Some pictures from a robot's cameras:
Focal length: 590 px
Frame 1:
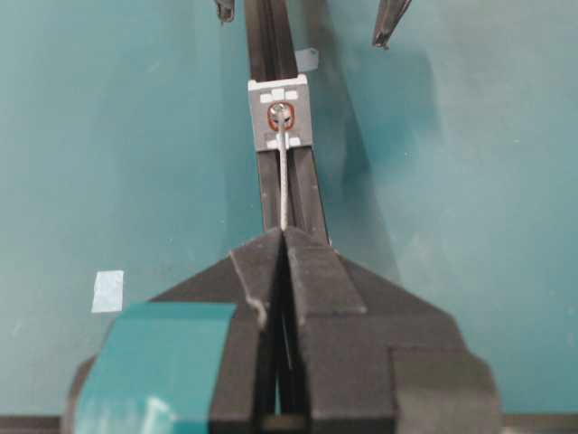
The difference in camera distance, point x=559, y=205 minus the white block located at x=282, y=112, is 4.2 cm.
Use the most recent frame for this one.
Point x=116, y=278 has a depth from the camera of 21.8 cm.
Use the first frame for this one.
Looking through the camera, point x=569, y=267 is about 21.4 cm away.
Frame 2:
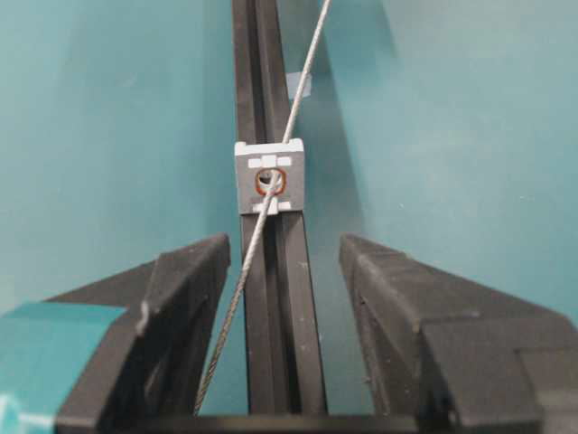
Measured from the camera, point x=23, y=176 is 23.7 cm away.
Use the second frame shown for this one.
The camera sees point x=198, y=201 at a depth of 23.2 cm.
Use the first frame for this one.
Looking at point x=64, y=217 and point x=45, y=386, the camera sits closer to point x=45, y=386.
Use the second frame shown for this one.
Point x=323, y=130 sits 25.9 cm from the camera.
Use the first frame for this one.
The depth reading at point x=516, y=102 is 27.6 cm.
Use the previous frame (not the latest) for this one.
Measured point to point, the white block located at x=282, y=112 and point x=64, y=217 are 10.6 cm apart.
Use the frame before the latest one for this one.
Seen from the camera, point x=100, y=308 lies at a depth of 21.0 cm.
